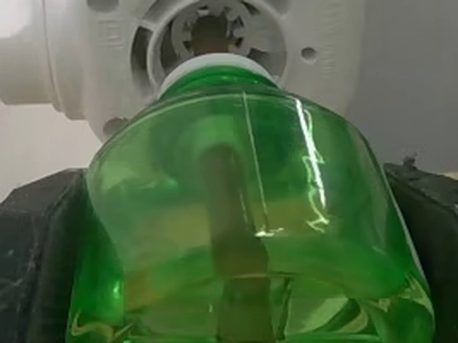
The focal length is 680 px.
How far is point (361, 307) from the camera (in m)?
0.074
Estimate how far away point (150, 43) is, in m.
0.124
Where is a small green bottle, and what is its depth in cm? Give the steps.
Position in the image: (253, 297)
Edge pixels: (84, 238), (422, 277)
Span in pixels = √((422 - 84)² + (277 - 238)²) = 340 px
Actual span ≈ 3.9 cm
Distance = focal length · actual span / span in pixels = 680 · 3.9 / 340 = 7.8 cm
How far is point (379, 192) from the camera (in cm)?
8.1
